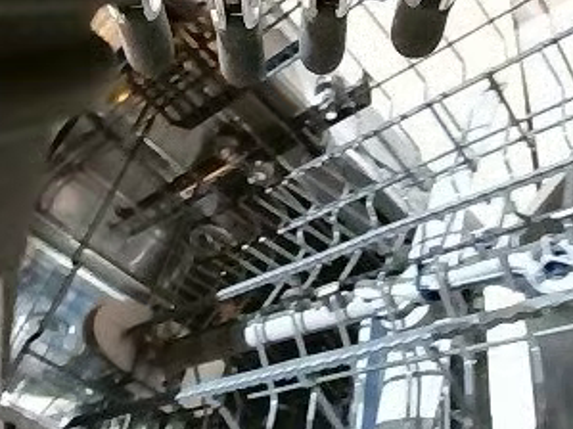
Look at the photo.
What's the distance from my viewpoint to the surface at (428, 334) in centimetres? Leave out the unit.

28.3

Is it the case that the surface at (416, 339) lies farther from the camera than the surface at (58, 69)?

yes

Out of the surface at (213, 123) and the surface at (382, 276), which one is the farther away?

surface at (213, 123)

